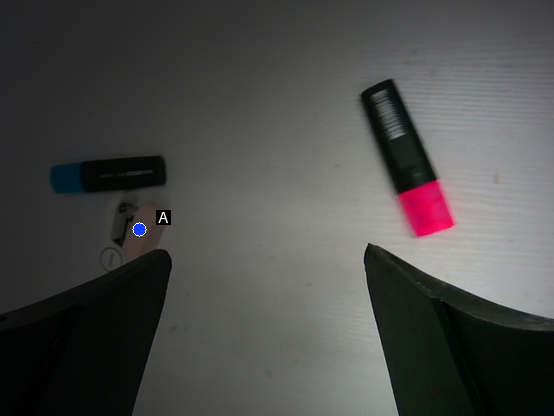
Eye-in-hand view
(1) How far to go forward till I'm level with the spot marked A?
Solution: about 7.9 cm
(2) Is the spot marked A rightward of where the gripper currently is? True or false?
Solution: false
